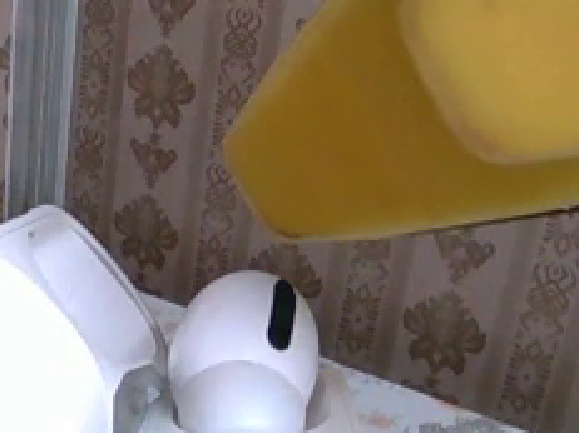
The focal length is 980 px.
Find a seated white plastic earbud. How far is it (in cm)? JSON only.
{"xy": [244, 354], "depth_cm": 8.4}
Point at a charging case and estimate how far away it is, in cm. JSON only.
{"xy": [3, 429], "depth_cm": 5.9}
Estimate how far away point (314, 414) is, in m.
0.086
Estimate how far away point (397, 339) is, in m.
0.796
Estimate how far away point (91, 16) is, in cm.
85.8
